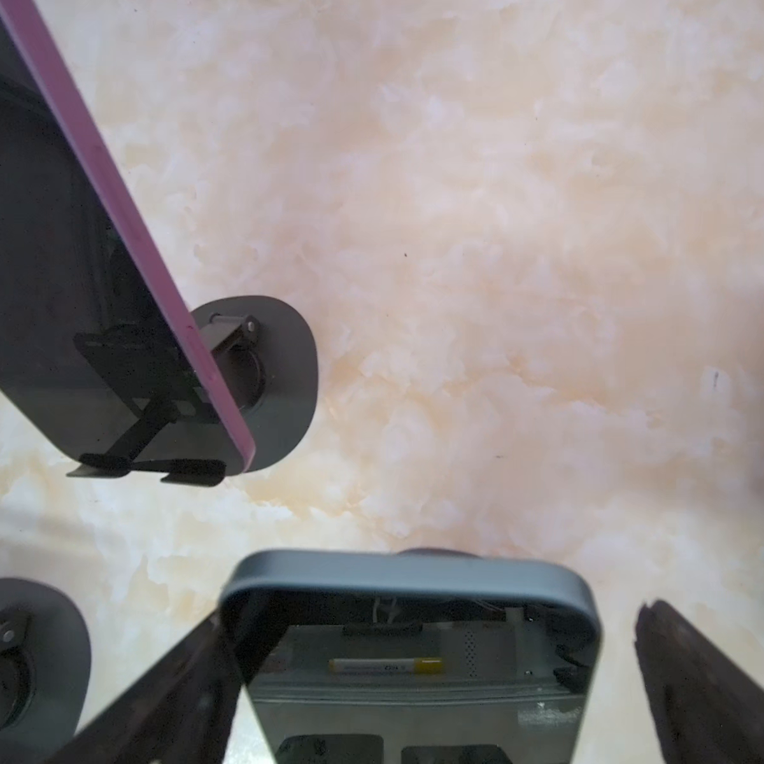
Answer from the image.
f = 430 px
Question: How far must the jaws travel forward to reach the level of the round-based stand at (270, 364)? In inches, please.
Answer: 5.1 inches.

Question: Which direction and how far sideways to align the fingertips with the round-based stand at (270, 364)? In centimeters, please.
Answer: Left 7.9 centimeters.

